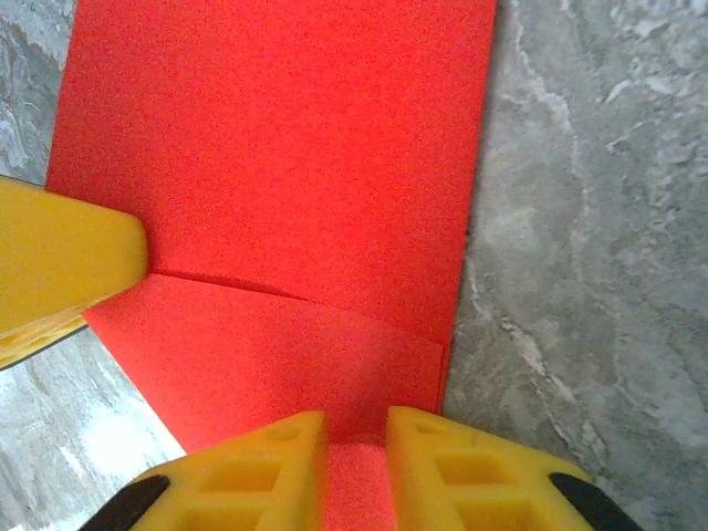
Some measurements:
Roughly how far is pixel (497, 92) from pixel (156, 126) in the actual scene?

About 0.078 m

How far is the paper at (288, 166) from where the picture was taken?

About 0.091 m

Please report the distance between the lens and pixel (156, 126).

About 0.103 m

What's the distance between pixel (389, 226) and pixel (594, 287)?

About 0.037 m

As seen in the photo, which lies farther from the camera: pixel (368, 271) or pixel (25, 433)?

Pixel (25, 433)

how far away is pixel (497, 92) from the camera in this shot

About 0.073 m

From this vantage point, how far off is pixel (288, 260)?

About 0.093 m

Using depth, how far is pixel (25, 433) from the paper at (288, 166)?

About 0.234 m

